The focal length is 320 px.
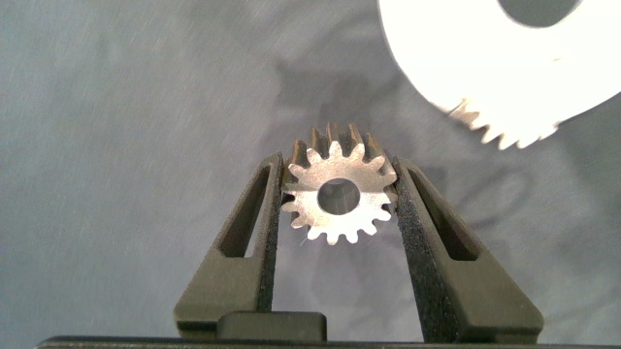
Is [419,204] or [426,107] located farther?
[426,107]

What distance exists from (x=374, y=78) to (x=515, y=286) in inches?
4.50

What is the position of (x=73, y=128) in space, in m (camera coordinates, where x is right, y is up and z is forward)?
(-0.128, 0.025, 0.168)

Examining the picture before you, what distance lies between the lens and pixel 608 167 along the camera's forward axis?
0.17 meters

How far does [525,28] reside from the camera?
0.474 ft

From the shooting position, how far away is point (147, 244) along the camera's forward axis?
7.51 inches

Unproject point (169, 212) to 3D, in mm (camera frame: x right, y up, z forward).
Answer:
(-82, -23, 183)

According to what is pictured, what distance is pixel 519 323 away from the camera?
0.06 metres

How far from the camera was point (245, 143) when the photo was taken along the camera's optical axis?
169 mm

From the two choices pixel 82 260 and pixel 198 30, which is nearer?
pixel 198 30

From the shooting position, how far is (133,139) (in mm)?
169

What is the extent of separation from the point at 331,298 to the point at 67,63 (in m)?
0.20

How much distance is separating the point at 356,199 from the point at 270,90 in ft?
0.25

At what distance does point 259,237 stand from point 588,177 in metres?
0.19

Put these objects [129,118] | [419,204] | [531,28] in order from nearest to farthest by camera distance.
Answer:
[419,204] < [531,28] < [129,118]

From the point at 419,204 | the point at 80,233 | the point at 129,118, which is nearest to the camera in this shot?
the point at 419,204

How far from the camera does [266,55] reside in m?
0.15

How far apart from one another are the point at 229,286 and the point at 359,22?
13.2cm

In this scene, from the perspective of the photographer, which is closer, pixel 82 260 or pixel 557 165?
pixel 557 165

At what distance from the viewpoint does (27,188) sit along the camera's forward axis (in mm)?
181

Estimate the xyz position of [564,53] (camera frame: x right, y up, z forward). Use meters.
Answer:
(0.120, 0.057, 0.147)

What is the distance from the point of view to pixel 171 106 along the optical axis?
0.16 meters

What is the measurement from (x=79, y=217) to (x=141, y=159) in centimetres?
5.8
